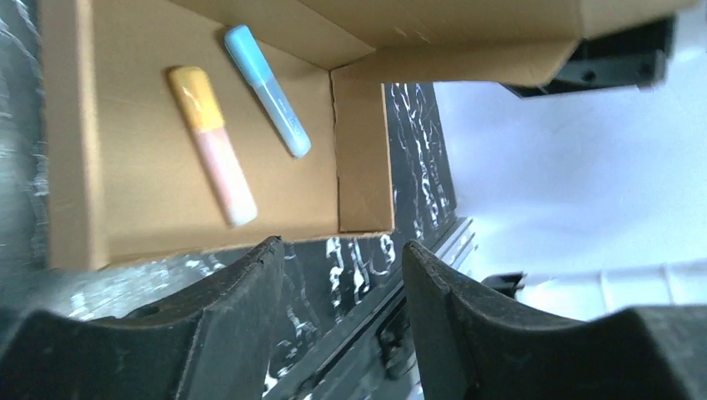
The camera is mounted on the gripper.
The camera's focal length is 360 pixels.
How far is the paper box at [133, 206] from me, looking through this camera?
Around 22.3 cm
How far is the blue marker at [242, 46] from me, looking through this camera?
Around 28.1 cm
How far is the highlighter at [193, 89] from me, looking through this camera?
Around 24.7 cm
Tell me if the tool tip is pointed at the blue marker at [242, 46] with no more than 4 cm of miss.
No
